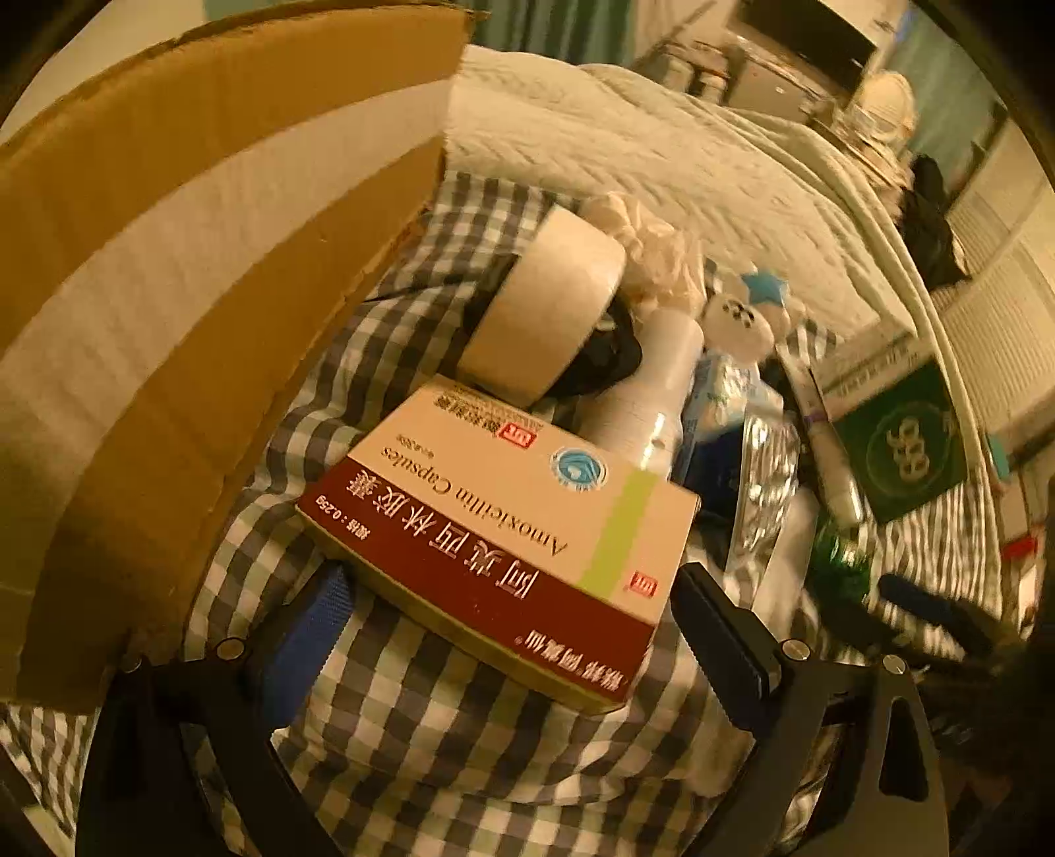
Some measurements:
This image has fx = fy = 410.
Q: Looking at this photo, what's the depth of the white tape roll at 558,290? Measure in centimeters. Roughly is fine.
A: 12 cm.
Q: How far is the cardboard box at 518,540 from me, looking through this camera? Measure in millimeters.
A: 106 mm.
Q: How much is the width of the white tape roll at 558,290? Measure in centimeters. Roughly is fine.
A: Best guess: 3 cm.
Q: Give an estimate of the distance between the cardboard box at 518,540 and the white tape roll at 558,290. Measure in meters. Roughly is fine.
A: About 0.07 m, straight-line.
